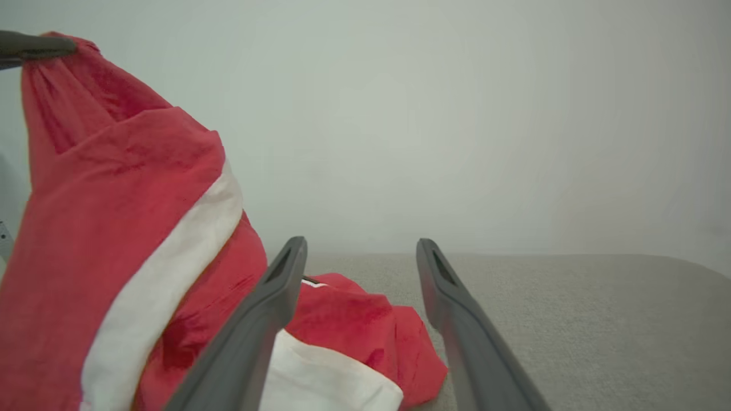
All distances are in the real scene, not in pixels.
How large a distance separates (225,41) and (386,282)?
59.3cm

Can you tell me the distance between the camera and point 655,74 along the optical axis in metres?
0.466

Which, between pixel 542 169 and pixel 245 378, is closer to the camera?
pixel 245 378

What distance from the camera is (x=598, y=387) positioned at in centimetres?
19.9

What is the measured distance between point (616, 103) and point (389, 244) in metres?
0.531

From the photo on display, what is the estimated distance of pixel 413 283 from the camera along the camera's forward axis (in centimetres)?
34.1

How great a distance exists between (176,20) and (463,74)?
0.608 meters

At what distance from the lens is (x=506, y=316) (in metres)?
0.275

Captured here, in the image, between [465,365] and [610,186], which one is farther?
[610,186]

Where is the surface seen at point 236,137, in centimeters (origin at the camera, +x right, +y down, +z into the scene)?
(-29.6, -16.4, 66.1)

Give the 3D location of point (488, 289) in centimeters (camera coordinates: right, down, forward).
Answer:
(14.4, 9.5, 31.7)

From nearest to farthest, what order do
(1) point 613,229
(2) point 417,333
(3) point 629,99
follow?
1. (2) point 417,333
2. (3) point 629,99
3. (1) point 613,229

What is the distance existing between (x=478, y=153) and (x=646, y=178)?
13.03 inches

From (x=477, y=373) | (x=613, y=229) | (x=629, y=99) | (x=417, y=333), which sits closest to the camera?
(x=477, y=373)

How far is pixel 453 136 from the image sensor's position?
0.573 m

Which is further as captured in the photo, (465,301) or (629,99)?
(629,99)

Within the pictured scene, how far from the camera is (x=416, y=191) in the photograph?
633 millimetres

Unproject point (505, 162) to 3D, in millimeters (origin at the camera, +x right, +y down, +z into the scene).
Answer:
(296, -91, 573)

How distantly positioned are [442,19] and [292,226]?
560mm

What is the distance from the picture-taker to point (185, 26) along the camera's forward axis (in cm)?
58.3

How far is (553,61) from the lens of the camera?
492 millimetres

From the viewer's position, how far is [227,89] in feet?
2.039

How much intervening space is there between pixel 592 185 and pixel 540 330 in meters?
0.460
